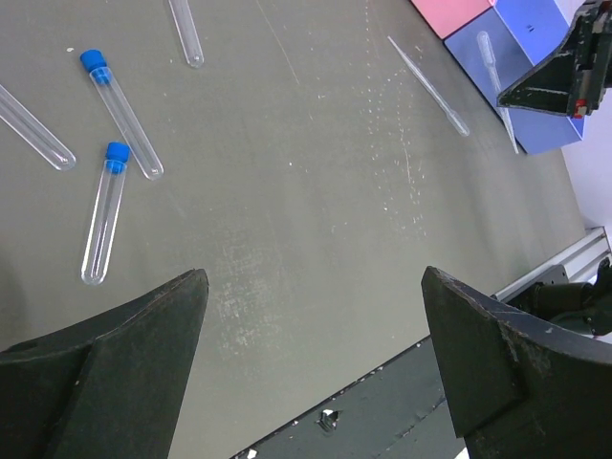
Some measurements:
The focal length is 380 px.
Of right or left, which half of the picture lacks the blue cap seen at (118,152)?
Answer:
right
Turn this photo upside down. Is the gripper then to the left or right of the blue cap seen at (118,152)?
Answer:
left
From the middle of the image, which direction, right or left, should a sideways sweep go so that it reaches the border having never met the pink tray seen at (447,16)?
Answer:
left
